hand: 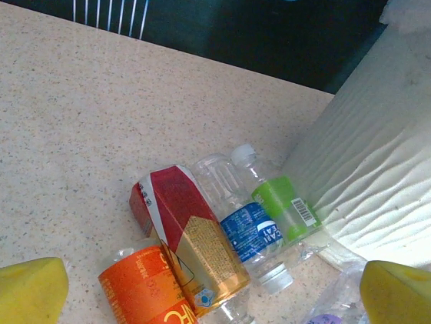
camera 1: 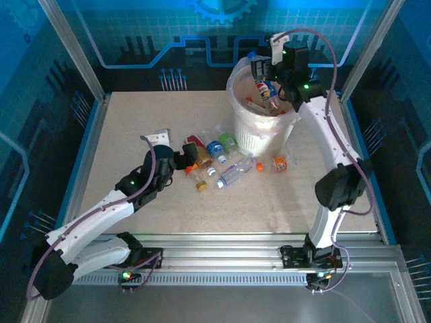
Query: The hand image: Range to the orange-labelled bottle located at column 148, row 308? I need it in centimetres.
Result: 22.9
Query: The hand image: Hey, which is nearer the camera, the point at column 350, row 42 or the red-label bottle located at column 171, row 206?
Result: red-label bottle located at column 171, row 206
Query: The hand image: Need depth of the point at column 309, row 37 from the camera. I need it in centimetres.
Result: 55.2
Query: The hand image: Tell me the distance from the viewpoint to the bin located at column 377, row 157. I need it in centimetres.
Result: 27.9
